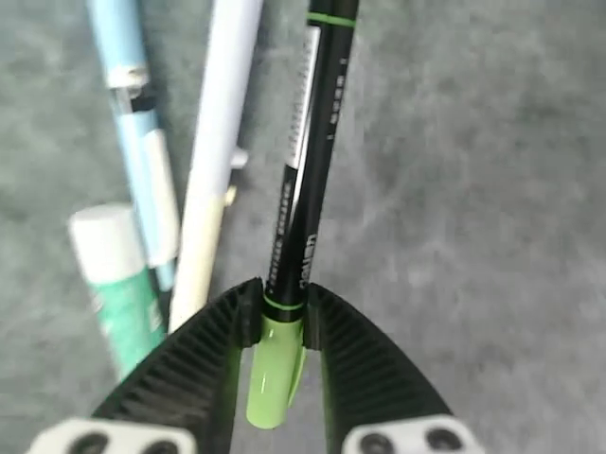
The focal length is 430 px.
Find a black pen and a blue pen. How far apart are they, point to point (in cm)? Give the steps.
Black pen: at (331, 18), depth ≈ 9.4 cm
Blue pen: at (115, 18), depth ≈ 12.5 cm
Difference in the image plane ≈ 6.4 cm
Depth difference = 12.5 - 9.4 = 3.1 cm
Distance = √(difference in the image plane² + depth difference²) = √(6.4² + 3.1²) = 7.1 cm
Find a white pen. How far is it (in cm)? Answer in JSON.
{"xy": [234, 26], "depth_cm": 12.6}
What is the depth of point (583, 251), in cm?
16.1
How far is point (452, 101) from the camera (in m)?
0.139
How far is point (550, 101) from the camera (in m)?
0.139
